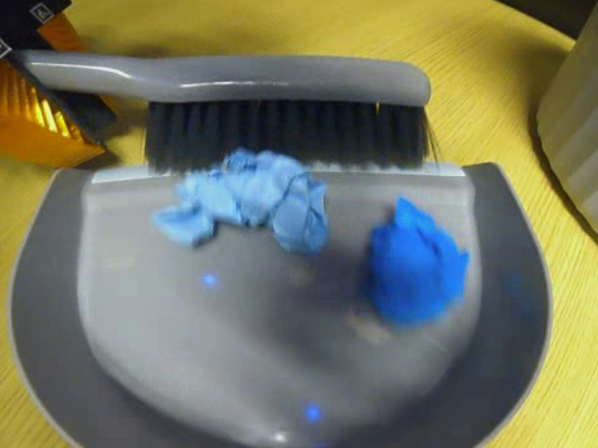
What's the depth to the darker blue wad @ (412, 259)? 6.4 in.
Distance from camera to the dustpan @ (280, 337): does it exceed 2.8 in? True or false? True.
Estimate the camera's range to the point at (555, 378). 6.3 in.
